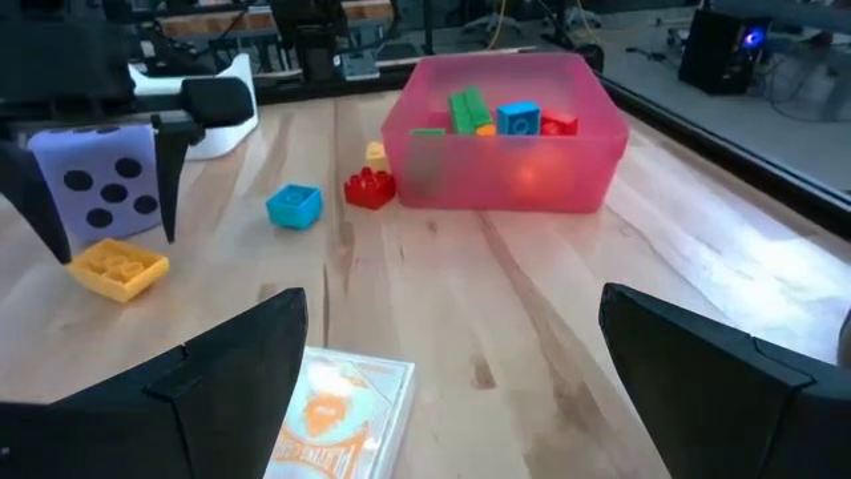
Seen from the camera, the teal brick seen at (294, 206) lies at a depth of 34.1 cm.
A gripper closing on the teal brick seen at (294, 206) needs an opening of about 4.3 cm.
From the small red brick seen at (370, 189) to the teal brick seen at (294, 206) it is 6.3 cm.
